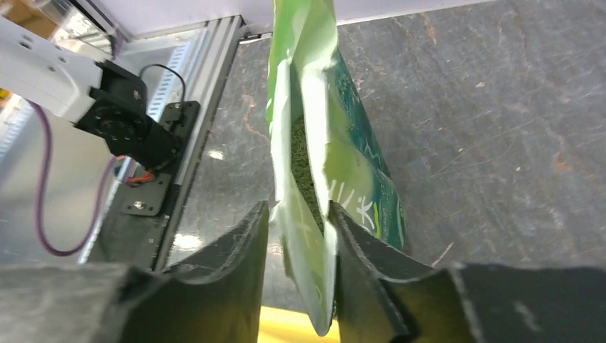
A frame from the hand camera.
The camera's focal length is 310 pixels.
Left or right: where is the crinkly green printed plastic bag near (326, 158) relative to the jaws?
=> It's right for the crinkly green printed plastic bag.
depth from camera for the crinkly green printed plastic bag
Measure in centimeters.
=> Estimated at 13.5 cm.
